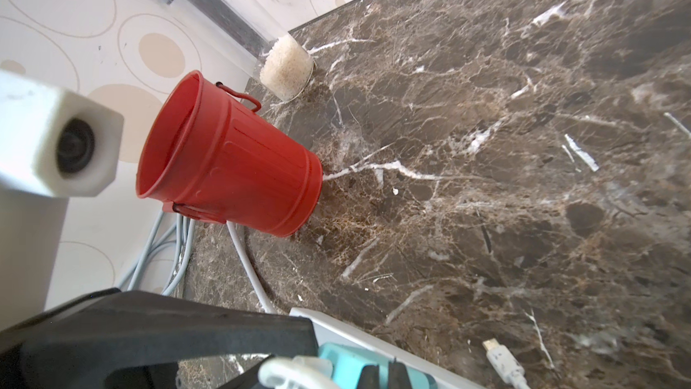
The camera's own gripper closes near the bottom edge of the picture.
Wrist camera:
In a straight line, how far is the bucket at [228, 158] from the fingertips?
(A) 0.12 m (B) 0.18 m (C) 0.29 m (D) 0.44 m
B
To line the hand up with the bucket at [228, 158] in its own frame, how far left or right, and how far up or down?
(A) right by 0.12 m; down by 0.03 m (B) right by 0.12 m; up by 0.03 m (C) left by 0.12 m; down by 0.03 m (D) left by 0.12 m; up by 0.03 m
D
